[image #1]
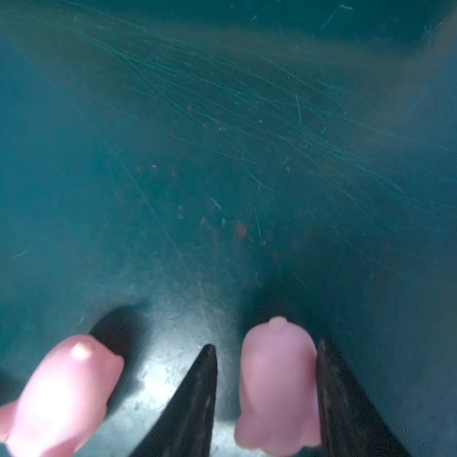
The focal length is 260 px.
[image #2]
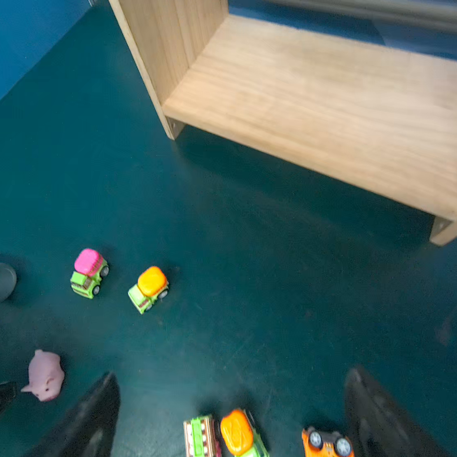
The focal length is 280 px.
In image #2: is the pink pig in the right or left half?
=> left
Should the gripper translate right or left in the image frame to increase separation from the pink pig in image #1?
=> right
